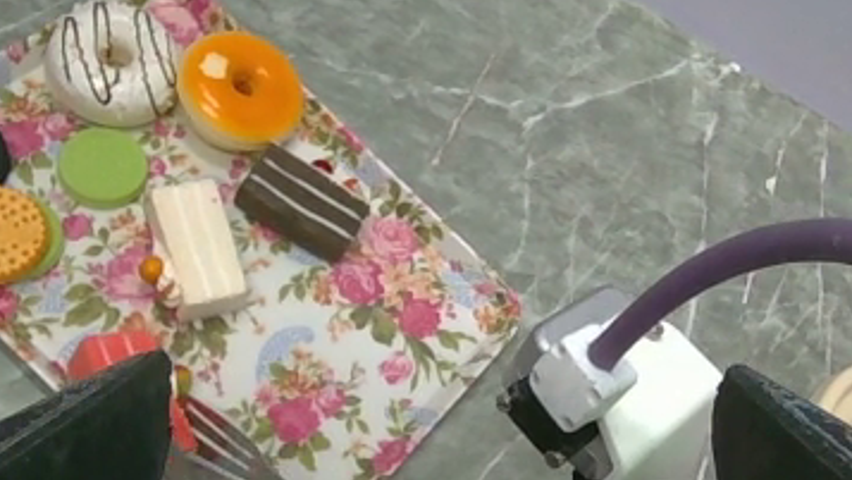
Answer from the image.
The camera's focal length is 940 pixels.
Is the gripper to the left or right of the orange doughnut near (237, 84) in the image? Answer in JSON.
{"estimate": "right"}
Can you say whether moving the gripper left would take it away from the chocolate slice near (285, 194)? Answer in JSON.
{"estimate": false}
Which side of the floral tray near (349, 354) are the jaws on in the picture, left or right? Answer in JSON.
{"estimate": "right"}
Up or down in the image: which way must the floral tray near (349, 354) move to reach the chocolate slice near (285, 194)? Answer in JSON.
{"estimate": "up"}
Vertical direction only, in the image: which way is the floral tray near (349, 354) from the orange doughnut near (237, 84), up or down? Answer in JSON.
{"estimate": "down"}
